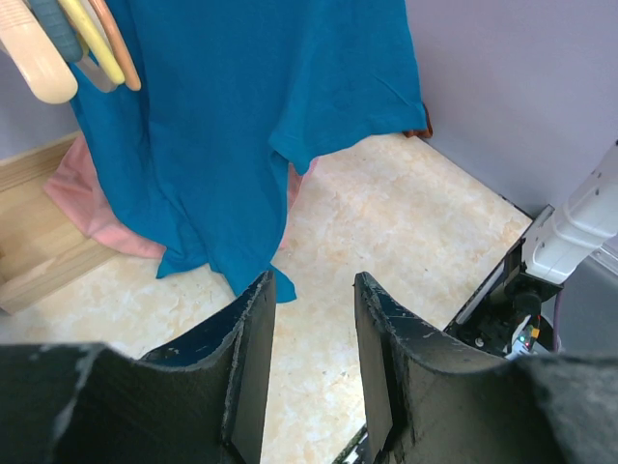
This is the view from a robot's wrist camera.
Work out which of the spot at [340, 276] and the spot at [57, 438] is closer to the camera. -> spot at [57, 438]
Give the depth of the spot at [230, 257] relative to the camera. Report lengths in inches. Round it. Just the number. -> 23
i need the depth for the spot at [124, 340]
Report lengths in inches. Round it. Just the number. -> 21
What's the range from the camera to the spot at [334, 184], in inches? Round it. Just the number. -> 30
